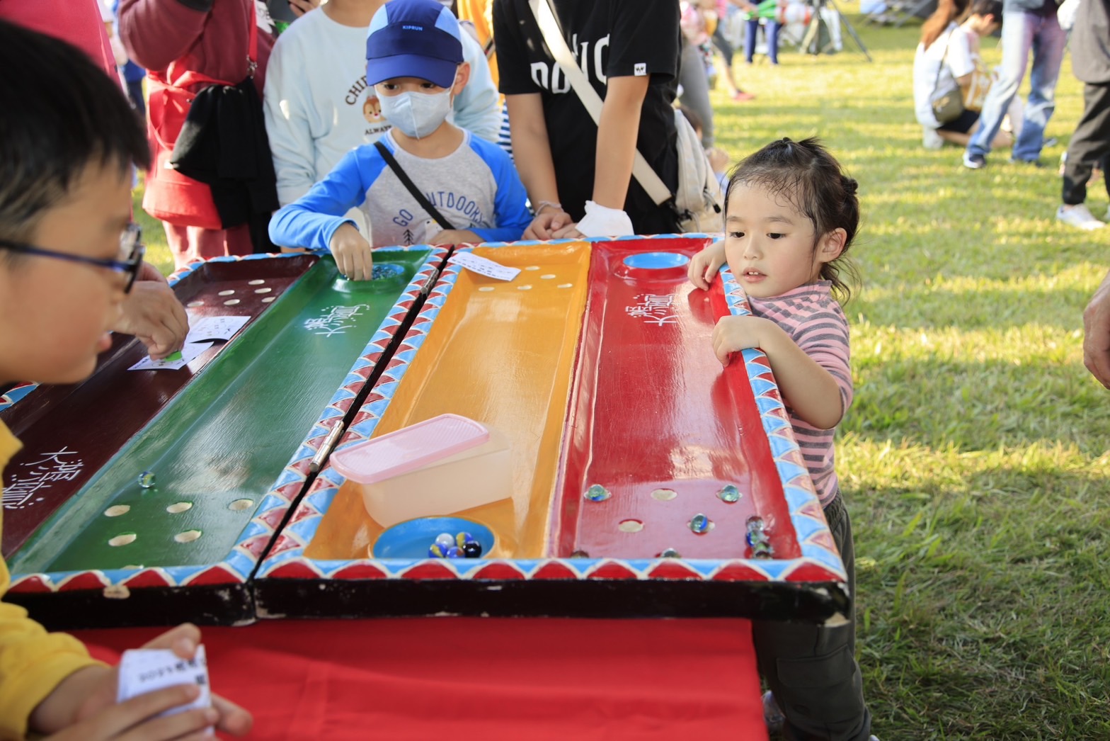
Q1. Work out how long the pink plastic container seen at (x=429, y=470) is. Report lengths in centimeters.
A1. That's around 17.9 cm.

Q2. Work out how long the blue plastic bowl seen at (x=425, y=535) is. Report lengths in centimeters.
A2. That's around 12.1 cm.

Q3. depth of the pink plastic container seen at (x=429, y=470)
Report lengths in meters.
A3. Around 1.390 m.

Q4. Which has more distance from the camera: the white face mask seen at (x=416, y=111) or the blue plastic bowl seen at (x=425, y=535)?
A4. The white face mask sits farther back.

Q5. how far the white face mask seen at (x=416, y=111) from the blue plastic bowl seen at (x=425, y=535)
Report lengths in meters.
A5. Estimated: 1.136 m.

